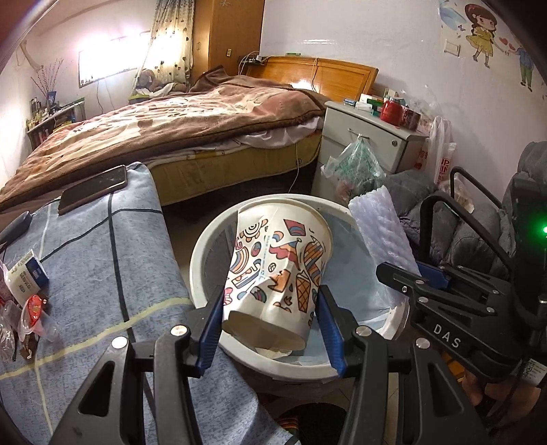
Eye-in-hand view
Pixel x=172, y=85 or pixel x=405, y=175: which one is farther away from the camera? pixel x=172, y=85
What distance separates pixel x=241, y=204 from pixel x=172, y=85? 249.7cm
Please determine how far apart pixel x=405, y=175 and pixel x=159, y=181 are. 82.1cm
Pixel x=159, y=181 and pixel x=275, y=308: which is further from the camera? pixel x=159, y=181
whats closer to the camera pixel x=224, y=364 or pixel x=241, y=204 pixel x=224, y=364
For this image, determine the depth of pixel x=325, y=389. 19.7cm
